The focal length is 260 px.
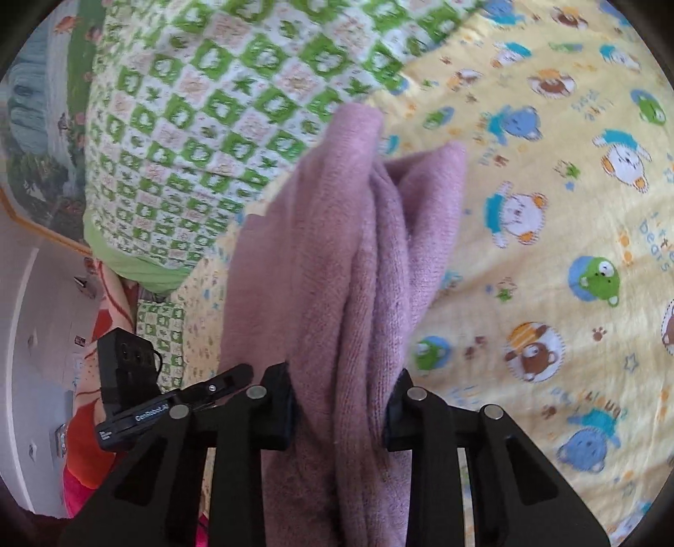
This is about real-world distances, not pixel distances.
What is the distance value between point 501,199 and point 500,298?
5.0 centimetres

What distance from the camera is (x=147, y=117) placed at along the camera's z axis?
21.3 centimetres

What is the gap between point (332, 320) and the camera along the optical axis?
78 mm

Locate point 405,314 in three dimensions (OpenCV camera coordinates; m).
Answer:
(0.023, 0.012, 0.084)

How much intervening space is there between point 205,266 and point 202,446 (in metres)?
0.511

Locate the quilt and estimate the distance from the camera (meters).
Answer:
[189,126], 0.236 meters

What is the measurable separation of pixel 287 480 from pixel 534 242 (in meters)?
0.148

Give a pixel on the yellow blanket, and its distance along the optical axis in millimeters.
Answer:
[547,210], 89 millimeters

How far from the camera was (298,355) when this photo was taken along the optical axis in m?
0.081

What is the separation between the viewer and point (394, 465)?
0.229 feet

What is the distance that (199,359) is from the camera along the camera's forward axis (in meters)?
0.523

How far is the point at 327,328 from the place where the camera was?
0.078 metres

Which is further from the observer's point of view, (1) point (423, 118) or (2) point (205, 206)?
(2) point (205, 206)

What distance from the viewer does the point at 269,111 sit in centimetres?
23.4

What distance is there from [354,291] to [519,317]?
3.38 inches

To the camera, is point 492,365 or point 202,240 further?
point 202,240

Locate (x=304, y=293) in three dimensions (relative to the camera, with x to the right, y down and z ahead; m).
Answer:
(-0.010, 0.005, 0.084)

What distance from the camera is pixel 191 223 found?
432 mm

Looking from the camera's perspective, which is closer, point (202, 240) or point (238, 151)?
point (238, 151)
